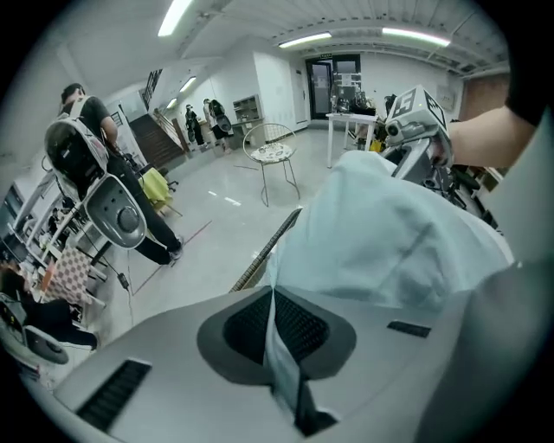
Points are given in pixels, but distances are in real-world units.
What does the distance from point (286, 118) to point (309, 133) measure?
33.11 inches

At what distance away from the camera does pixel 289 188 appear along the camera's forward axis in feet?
5.285

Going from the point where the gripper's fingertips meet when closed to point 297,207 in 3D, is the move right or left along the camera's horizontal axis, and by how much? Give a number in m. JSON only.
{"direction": "right", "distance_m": 0.238}

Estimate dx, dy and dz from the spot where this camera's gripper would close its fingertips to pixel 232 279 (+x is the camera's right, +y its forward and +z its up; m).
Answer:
(-0.321, 0.808, -0.391)

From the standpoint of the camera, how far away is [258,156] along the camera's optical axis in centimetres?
121.4

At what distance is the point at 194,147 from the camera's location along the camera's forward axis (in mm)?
3977

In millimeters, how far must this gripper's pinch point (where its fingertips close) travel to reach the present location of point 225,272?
1004

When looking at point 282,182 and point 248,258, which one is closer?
point 248,258

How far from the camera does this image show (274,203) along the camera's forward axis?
1445mm

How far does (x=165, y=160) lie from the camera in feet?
12.166

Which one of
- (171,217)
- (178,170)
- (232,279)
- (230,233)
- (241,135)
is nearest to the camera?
(232,279)

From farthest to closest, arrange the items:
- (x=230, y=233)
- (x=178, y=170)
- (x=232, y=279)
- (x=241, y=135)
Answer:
(x=241, y=135)
(x=178, y=170)
(x=230, y=233)
(x=232, y=279)

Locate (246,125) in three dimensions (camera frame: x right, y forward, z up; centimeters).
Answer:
(-71.3, 290.4, 251.4)

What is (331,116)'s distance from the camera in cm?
127.6

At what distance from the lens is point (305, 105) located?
377.1cm

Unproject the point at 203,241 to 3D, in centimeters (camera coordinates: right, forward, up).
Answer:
(-70.8, 122.4, -20.7)

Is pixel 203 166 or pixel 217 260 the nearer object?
pixel 217 260

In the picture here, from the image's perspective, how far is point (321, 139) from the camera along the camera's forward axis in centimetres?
301.1

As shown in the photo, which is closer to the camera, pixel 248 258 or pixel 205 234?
pixel 248 258

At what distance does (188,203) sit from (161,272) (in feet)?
3.700

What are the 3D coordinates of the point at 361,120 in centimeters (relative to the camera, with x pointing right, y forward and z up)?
(100.9, 111.0, 116.4)

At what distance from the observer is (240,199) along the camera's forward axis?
161.4 centimetres

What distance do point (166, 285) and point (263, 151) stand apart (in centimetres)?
163.6

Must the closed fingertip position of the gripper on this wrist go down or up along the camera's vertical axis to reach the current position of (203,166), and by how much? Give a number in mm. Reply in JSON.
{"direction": "up", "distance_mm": 1454}

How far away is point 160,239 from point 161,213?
1174mm

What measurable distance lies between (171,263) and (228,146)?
347.2cm

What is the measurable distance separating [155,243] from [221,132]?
10.682ft
